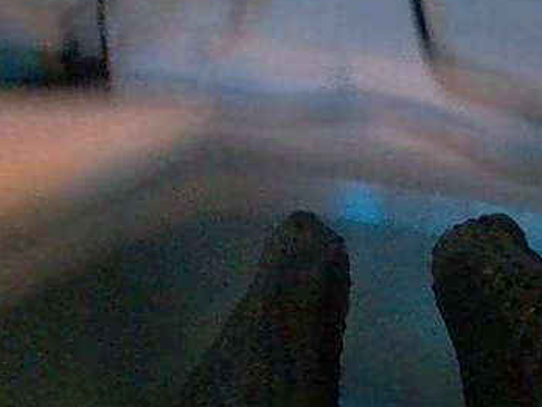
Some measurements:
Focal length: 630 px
Looking at pixel (73,95) and pixel (399,70), the camera sits closer to pixel (399,70).
Pixel (283,316) is at a depth of 0.07 meters.
Compared with pixel (246,320), pixel (340,92) is farther from the lens by 0.34 meters.
The nearer to the camera, of pixel (225,41) and pixel (390,34), is pixel (390,34).
